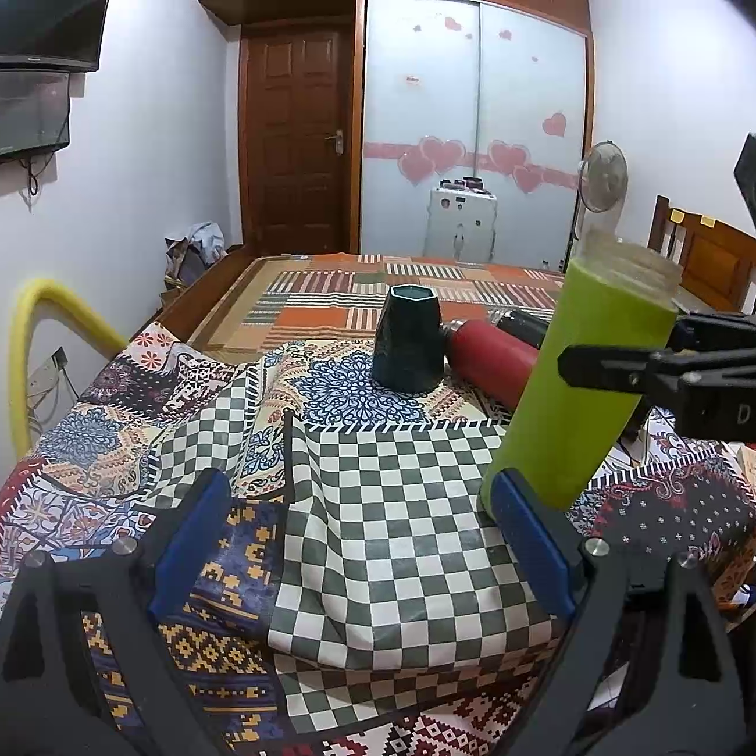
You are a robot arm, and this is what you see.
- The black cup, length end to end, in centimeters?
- 10.2 cm
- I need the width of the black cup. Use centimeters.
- 6.4 cm
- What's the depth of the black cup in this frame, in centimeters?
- 31.9 cm
